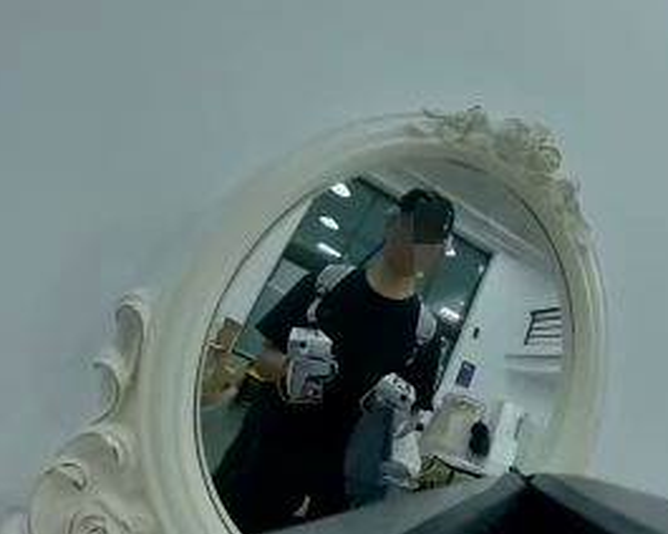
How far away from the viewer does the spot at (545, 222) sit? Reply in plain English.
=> The z-distance from the camera to the spot at (545, 222) is 476 millimetres.
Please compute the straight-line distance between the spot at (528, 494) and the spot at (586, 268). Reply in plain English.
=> In the real scene, the spot at (528, 494) and the spot at (586, 268) are separated by 466 millimetres, point to point.
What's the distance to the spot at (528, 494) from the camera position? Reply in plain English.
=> Along the camera's viewing axis, the spot at (528, 494) is 84 millimetres out.
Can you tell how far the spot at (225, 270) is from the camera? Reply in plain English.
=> The spot at (225, 270) sits 421 millimetres from the camera.
